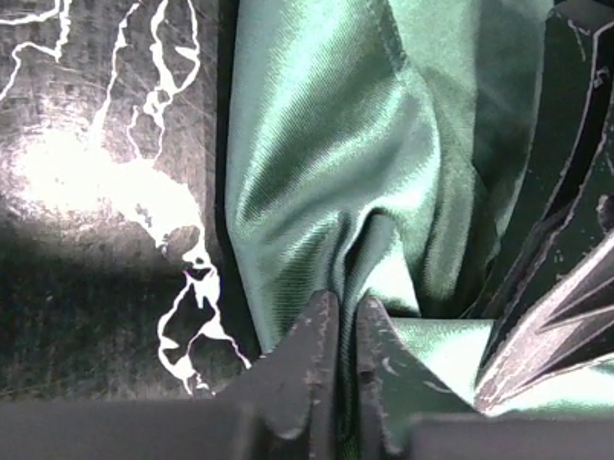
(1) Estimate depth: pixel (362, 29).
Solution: About 162 millimeters
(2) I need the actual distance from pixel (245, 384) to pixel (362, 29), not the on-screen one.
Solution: About 109 millimeters
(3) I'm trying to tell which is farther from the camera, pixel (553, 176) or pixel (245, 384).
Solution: Pixel (553, 176)
